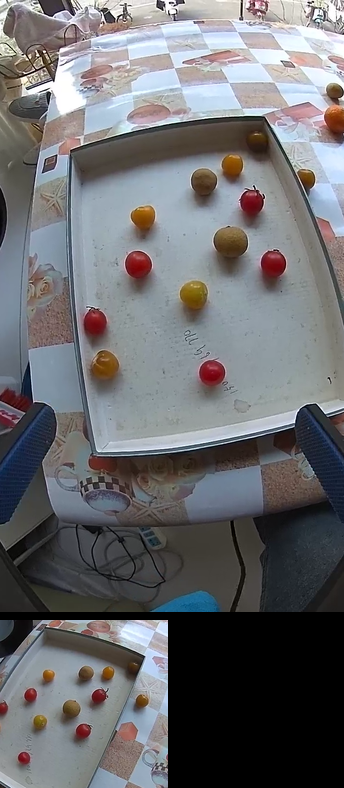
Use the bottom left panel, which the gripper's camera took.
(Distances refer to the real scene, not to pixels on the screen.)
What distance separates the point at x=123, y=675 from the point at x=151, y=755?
5.8 inches
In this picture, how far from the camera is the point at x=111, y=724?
10.2 inches
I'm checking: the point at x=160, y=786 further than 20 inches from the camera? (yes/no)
No
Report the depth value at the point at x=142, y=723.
10.1 inches
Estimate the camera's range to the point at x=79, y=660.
12.2 inches
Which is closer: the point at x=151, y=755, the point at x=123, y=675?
The point at x=151, y=755
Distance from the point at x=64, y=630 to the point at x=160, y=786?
13.0 inches
